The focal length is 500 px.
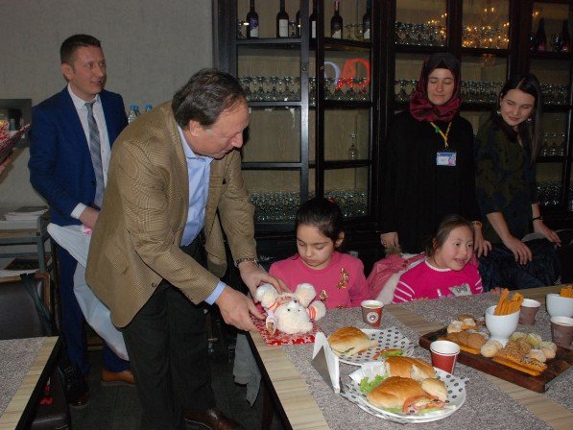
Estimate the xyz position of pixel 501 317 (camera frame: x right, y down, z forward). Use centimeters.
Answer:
(58, 28, 137)

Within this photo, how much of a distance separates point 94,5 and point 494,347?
3.37 meters

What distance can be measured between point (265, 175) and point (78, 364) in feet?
5.19

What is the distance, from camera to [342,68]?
130 inches

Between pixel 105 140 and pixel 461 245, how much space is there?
181 cm

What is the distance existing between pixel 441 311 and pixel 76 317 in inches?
75.8

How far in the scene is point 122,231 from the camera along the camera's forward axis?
1.68m

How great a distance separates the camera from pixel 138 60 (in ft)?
11.6

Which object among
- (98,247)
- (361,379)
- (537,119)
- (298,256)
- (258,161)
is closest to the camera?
(361,379)

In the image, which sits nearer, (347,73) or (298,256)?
(298,256)

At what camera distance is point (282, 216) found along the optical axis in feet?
10.8

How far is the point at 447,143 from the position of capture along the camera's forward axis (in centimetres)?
244

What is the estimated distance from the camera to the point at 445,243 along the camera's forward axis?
6.65ft

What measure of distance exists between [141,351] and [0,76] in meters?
2.56

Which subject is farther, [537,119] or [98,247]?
[537,119]

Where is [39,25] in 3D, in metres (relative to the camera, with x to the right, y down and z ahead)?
(-1.69, -1.30, 3.38)

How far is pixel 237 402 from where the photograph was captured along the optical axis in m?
2.55

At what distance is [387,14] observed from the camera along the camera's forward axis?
3207 millimetres

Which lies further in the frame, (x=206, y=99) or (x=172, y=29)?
(x=172, y=29)

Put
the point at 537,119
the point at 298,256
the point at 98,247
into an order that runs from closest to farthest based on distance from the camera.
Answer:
1. the point at 98,247
2. the point at 298,256
3. the point at 537,119

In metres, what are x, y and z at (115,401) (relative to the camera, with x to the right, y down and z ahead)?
(-0.88, 0.96, 2.56)

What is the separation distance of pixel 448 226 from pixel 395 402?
1110mm

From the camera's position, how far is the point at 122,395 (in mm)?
2616
